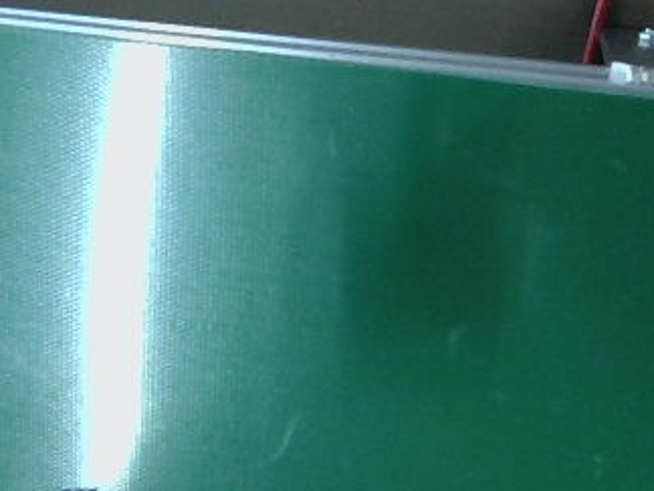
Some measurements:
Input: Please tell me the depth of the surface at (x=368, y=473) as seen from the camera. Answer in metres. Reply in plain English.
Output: The distance between the camera and the surface at (x=368, y=473) comes out to 0.194 m.
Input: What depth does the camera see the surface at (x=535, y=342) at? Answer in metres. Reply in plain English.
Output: The surface at (x=535, y=342) has a depth from the camera of 0.178 m.
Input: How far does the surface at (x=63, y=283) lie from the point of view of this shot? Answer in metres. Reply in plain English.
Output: The range from the camera to the surface at (x=63, y=283) is 0.196 m.
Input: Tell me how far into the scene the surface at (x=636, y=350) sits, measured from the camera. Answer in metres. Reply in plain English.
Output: In camera coordinates, the surface at (x=636, y=350) has a depth of 0.174 m.
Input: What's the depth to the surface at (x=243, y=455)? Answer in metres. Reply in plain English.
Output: The estimated depth of the surface at (x=243, y=455) from the camera is 0.199 m.
